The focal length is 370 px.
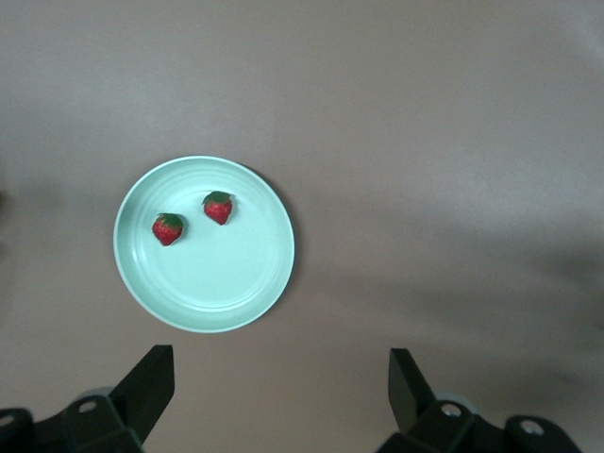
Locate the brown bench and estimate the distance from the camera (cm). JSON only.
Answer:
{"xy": [443, 170], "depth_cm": 40.7}

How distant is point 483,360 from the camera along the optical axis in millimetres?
447

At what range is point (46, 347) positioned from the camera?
0.450 meters

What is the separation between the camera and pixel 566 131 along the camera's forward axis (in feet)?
1.310

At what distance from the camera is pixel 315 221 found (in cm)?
41.8

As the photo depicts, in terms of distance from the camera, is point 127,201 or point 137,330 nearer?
point 127,201

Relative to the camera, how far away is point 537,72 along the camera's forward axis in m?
0.389

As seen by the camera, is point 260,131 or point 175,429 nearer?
point 260,131

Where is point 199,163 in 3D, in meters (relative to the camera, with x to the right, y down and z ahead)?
(-0.113, -0.072, 0.392)

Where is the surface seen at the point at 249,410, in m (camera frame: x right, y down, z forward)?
(-0.070, 0.227, 0.461)

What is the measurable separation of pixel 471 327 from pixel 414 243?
129 mm

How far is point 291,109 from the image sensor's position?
1.304 feet

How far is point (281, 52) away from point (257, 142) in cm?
9.8

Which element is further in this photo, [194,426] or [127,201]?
[194,426]

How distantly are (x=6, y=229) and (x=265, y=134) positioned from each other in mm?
324

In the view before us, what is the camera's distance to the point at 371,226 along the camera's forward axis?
0.419 meters

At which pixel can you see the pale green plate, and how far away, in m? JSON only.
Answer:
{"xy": [226, 293], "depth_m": 0.425}

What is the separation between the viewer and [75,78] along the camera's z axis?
0.393 meters

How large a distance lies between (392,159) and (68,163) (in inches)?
14.33
